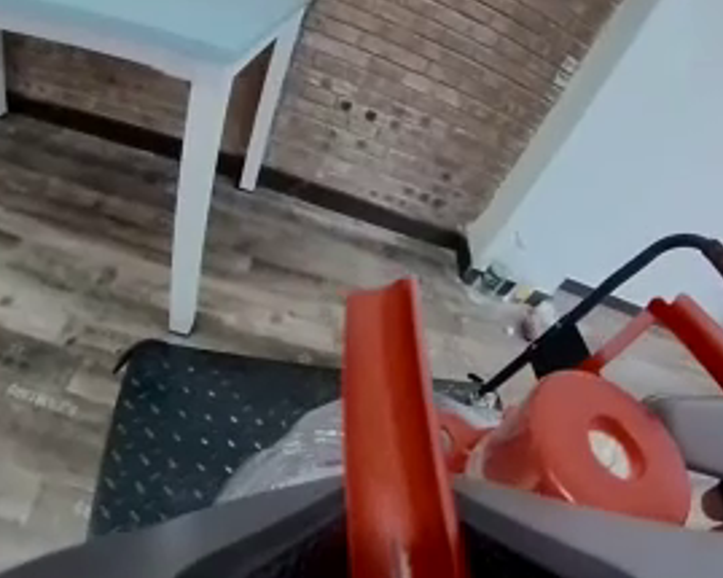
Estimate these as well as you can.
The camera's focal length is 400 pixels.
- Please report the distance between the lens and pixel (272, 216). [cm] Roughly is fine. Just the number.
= 144
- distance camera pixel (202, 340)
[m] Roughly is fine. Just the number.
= 1.02
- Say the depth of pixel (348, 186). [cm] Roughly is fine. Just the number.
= 154
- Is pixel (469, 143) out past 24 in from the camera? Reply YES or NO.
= YES
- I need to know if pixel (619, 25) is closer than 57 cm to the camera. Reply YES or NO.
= NO
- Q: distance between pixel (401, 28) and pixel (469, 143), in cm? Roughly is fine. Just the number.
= 48
